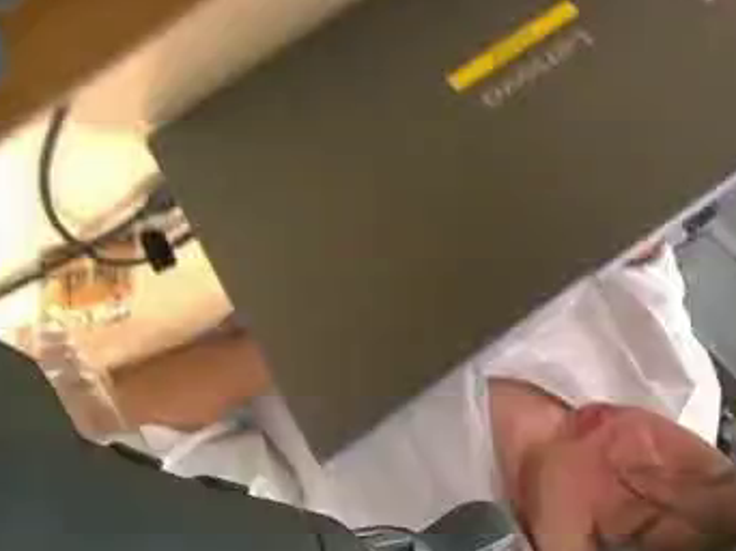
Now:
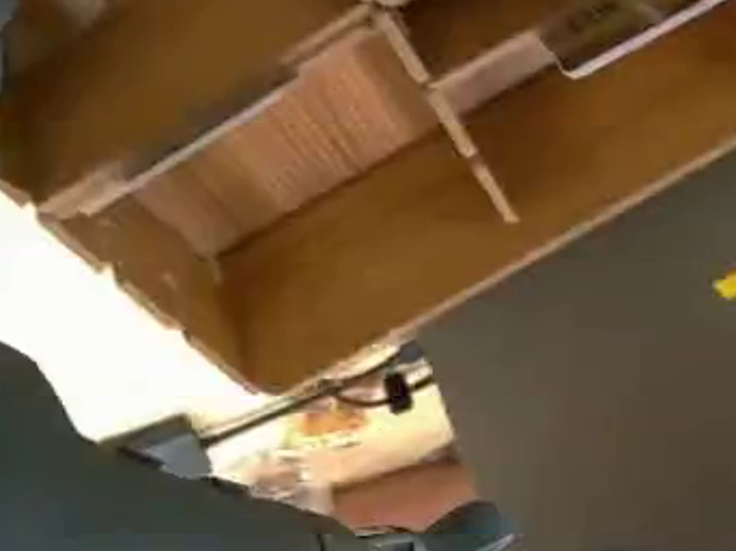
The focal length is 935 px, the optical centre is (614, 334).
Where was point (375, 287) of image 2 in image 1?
[58, 41]
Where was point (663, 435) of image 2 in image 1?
[405, 215]
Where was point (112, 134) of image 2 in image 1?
out of view
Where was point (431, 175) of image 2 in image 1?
out of view
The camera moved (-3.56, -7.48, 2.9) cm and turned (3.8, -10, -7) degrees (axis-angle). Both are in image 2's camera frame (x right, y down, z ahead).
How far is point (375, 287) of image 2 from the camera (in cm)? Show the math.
Match in image 1: (58, 41)
Lens distortion: too large to triangulate
Depth by eye ≈ 29.4 cm
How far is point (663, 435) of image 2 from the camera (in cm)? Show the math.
Match in image 1: (405, 215)
Lens distortion: small
Corrected for the turn = (405, 215) rotated by (-3.8, 10, 7) degrees = (584, 265)
Shift in y = 265 - 435 = -170 px
Pixels from centre = 265 - 334 = -69 px
Depth = (focal length · move down - pixels from centre · move ahead) / shift = (935 · (-7.48) - (-69) · 2.9) / (-170) = (-6993.8 - (-200.1)) / (-170) = -6793.7 / (-170) = 40.0 cm
